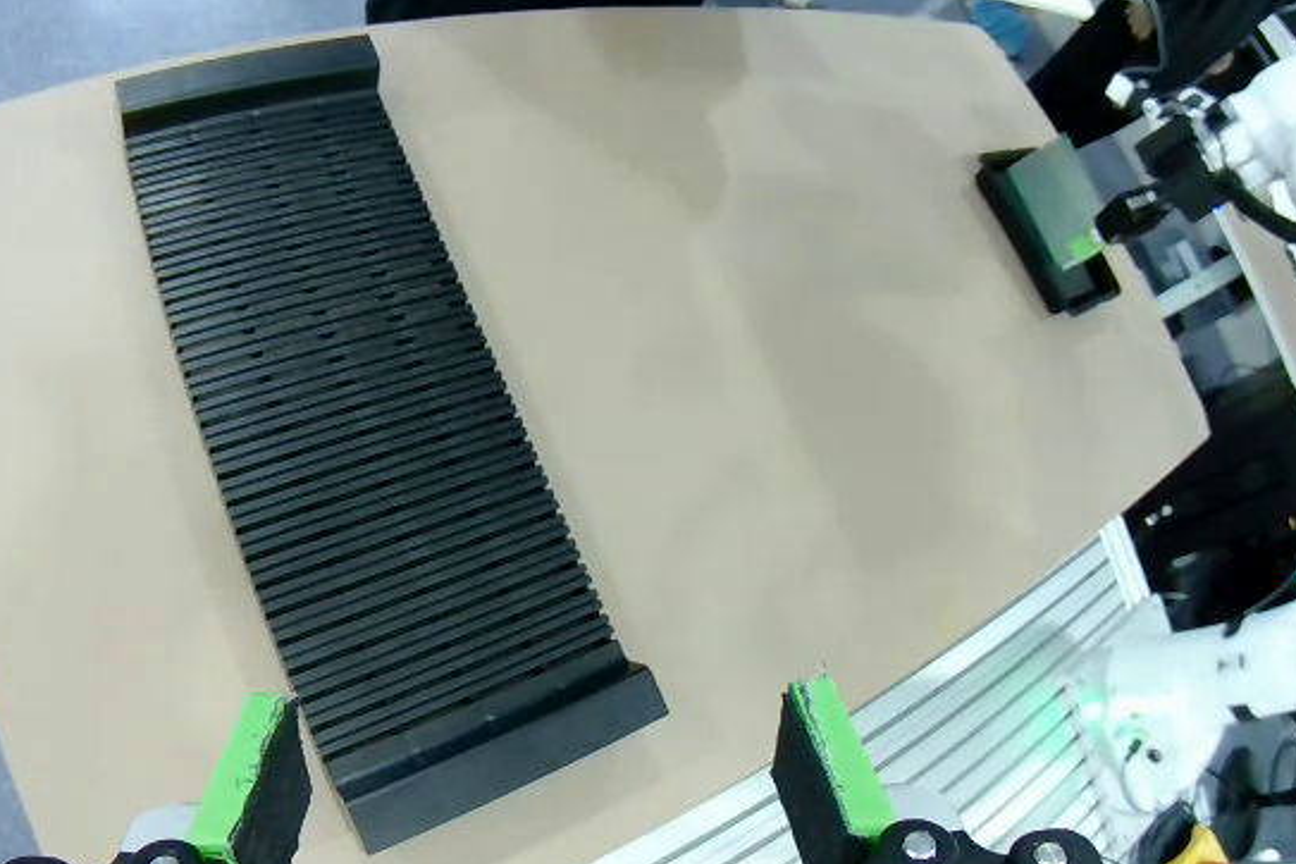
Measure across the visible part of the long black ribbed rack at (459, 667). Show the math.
Real size ≈ 17.4 cm
Opposite edges: (217, 481), (490, 360)
Size in the image = √((490 - 217)² + (481 - 360)²) = 299 px
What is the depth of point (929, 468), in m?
0.64
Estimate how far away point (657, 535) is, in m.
0.54
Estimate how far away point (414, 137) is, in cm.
58.0
